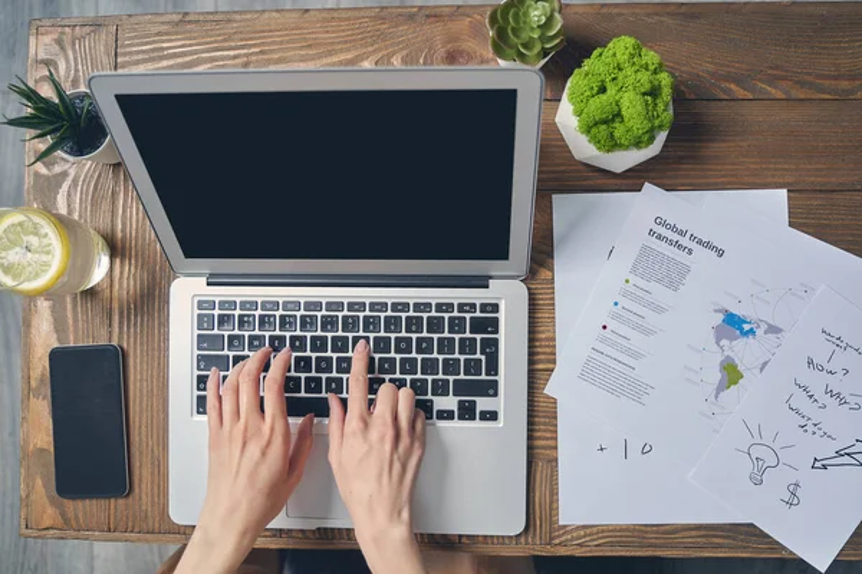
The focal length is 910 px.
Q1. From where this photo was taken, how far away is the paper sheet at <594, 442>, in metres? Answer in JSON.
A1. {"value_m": 0.821}

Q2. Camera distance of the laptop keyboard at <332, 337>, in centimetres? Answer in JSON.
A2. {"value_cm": 81.7}

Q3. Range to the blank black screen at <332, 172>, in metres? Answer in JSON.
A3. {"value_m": 0.713}

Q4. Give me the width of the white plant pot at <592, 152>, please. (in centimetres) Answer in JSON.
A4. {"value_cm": 8.8}

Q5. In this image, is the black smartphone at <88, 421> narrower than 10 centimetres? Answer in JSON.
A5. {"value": true}

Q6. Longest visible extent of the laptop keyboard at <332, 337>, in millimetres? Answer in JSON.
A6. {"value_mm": 273}

